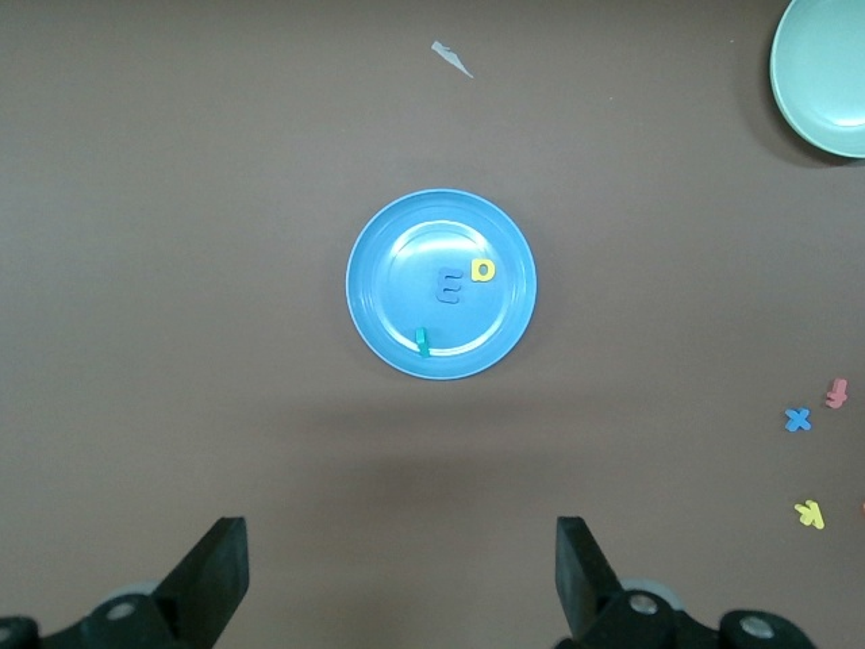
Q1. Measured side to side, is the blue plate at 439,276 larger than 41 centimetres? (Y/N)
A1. N

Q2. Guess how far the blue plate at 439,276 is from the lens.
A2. From where the picture was taken, the blue plate at 439,276 is about 22.0 inches away.

